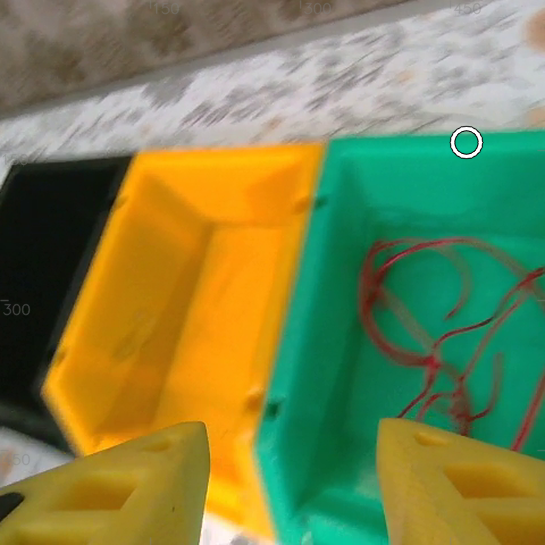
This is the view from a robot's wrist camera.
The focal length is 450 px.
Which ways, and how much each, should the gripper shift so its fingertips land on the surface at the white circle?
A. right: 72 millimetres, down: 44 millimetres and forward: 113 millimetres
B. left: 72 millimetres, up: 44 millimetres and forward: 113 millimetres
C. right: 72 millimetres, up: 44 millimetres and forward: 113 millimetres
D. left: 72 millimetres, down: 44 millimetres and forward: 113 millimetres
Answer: C.
